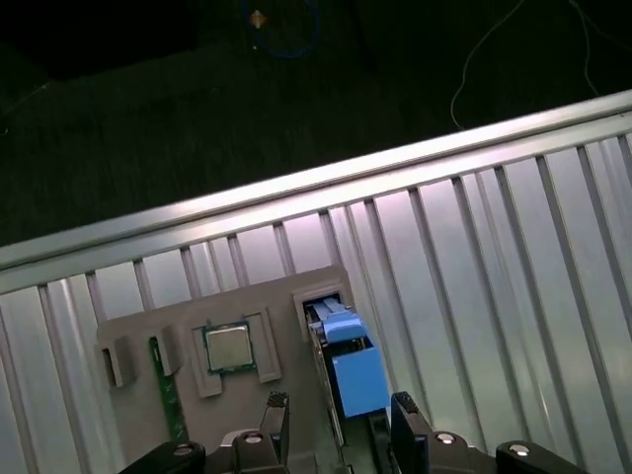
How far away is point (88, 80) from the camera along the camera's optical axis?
1134 mm

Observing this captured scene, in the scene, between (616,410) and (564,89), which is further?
(564,89)

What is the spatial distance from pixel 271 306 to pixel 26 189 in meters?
1.15

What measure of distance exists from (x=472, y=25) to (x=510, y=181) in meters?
1.14

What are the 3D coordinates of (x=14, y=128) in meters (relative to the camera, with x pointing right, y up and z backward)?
(-0.876, 0.326, -1.120)

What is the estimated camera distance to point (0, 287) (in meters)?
0.31

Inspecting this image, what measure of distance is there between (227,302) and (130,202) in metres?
0.95

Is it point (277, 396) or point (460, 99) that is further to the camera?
point (460, 99)

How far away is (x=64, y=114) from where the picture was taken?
3.703 ft

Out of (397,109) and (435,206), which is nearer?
(435,206)

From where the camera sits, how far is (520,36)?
123.8 centimetres

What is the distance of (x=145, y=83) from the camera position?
1144 millimetres

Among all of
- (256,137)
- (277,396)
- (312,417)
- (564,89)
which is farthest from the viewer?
(564,89)

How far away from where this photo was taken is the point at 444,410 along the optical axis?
1.081 ft

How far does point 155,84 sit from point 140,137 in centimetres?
16.5

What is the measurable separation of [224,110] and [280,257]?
950 millimetres

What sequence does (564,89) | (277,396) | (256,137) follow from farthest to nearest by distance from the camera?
(564,89) > (256,137) > (277,396)

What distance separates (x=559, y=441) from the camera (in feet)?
1.09

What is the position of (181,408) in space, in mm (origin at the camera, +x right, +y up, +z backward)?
(-108, -133, -310)

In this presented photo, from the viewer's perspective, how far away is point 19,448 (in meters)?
0.31

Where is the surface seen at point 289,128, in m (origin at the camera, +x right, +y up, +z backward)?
(-0.079, 0.335, -1.163)

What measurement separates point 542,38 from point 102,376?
1.51m

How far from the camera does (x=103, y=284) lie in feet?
1.04
